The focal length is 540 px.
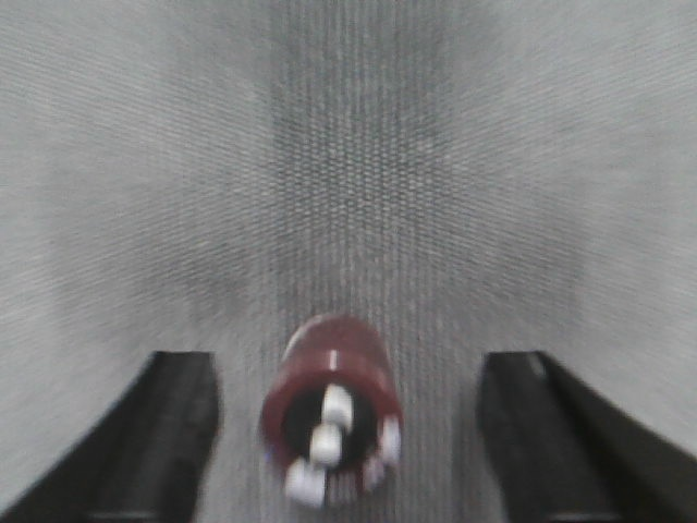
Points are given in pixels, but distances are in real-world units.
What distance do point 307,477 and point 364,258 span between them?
0.056m

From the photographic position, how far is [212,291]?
0.146 metres

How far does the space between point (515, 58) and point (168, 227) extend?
10.0cm

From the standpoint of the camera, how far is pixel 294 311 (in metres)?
0.146

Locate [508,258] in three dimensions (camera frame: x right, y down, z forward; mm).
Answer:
(42, 4, 140)

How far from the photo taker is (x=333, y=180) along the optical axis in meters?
0.141

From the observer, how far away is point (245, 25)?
139 millimetres

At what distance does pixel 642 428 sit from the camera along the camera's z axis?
8.2 centimetres

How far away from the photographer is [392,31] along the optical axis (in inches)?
5.45

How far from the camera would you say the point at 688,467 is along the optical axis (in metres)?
0.070

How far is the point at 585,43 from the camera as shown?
0.447 ft

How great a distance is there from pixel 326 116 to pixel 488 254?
0.182 ft

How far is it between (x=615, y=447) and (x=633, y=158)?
0.087m

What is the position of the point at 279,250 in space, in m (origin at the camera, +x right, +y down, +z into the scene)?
(-0.018, 0.002, 0.145)

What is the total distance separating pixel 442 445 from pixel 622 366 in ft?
0.165

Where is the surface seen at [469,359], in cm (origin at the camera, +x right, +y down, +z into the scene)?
(3.2, 3.0, 14.1)

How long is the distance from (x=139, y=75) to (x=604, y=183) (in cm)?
12.3

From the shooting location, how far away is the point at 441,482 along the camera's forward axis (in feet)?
0.470
